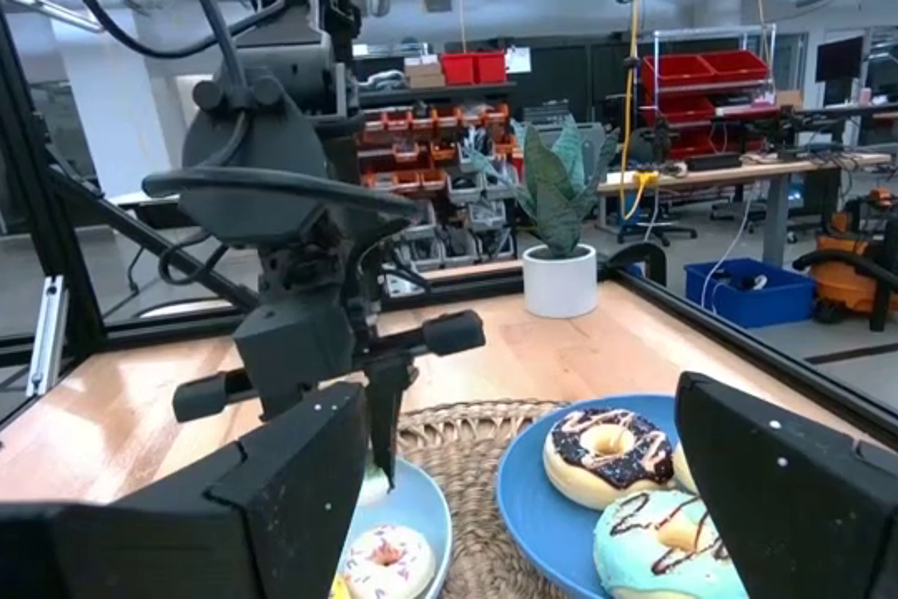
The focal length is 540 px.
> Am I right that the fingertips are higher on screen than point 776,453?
yes
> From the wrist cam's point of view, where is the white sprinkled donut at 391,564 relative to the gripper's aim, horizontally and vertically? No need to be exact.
left by 54 millimeters; down by 171 millimeters
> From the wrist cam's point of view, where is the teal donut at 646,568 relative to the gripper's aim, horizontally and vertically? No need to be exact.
right by 68 millimeters; down by 143 millimeters
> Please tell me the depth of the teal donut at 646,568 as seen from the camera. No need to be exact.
about 243 millimeters
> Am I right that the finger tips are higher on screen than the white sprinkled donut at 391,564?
yes
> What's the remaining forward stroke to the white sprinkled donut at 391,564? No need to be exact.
about 118 millimeters
